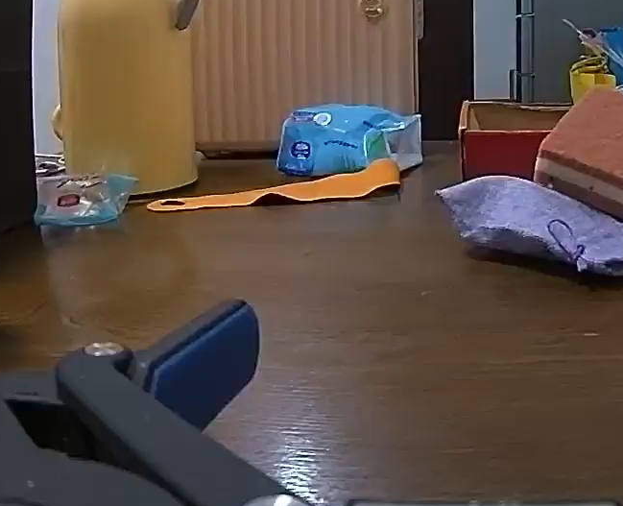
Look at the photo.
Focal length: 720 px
(1) How far away from the viewer does pixel <171, 1> sit?
Solution: 0.65 metres.
(2) camera to pixel <491, 77> distance pls
Solution: 4.88 metres.
(3) Need depth of pixel <39, 11> from the camera.
Solution: 3.08 metres.
(4) Depth estimate for pixel <323, 25>, please.
Solution: 0.80 metres.
(5) How do pixel <572, 28> and pixel <499, 39> compare, which is closer to the camera?
Solution: Pixel <572, 28>.
(6) Depth of pixel <380, 207> from the viewer?
Solution: 0.61 metres.
